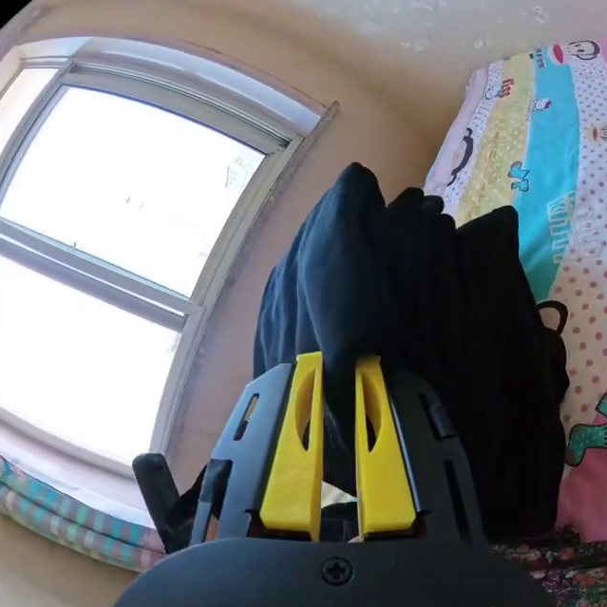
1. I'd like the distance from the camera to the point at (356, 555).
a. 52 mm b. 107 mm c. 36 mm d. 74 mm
c.
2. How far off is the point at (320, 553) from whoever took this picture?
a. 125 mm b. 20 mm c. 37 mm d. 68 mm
c.
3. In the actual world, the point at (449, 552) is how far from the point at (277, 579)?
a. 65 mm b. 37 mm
b.
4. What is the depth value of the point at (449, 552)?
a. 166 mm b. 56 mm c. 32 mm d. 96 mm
c.
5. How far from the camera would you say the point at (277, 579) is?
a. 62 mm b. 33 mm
b.
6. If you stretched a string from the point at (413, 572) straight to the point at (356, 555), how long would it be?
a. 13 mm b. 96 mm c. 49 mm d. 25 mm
a.
